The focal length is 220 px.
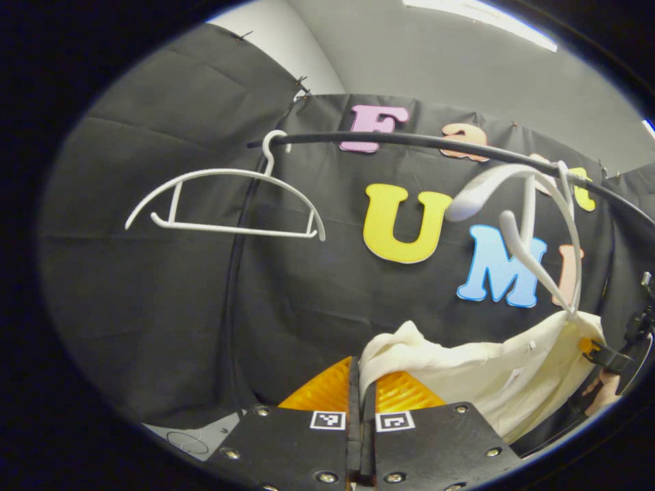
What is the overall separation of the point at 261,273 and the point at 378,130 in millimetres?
872

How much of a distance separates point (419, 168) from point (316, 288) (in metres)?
0.67

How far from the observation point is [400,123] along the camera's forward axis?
84.0cm

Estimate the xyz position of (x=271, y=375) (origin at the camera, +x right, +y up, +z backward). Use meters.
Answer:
(-0.282, -0.660, -0.804)

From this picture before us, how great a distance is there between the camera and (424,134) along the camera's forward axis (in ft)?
2.62

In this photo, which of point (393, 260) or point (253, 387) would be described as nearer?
point (393, 260)

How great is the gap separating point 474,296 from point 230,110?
50.96 inches

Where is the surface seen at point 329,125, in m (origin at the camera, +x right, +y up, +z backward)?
(-0.011, 0.675, -0.936)

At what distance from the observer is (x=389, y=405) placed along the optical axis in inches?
2.84

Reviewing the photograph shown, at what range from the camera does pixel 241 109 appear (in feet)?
2.54

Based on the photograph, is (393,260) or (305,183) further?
(305,183)

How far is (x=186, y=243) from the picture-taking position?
695 millimetres

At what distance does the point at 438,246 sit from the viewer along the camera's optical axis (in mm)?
681

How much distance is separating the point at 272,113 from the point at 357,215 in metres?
0.80

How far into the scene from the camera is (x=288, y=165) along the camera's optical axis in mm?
904

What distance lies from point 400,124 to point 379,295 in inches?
34.41

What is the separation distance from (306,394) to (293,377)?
2.956ft

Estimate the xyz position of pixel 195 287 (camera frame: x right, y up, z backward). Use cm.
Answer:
(-52.9, -18.1, -73.5)

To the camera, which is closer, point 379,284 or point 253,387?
point 379,284

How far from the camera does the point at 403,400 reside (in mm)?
75

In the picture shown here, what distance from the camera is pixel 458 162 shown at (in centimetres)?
72.8
